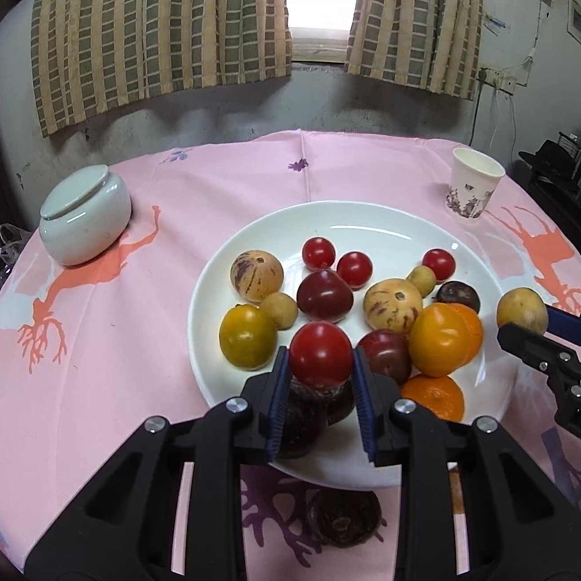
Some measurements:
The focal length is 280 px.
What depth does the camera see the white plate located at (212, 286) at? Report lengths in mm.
Looks like 201 mm.
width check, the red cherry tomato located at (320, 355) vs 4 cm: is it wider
No
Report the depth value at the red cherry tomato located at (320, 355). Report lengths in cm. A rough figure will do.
Looks like 11 cm.
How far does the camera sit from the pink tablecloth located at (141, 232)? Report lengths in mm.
278 mm.
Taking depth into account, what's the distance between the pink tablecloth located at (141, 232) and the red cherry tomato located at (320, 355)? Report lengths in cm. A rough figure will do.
Estimated: 29 cm.
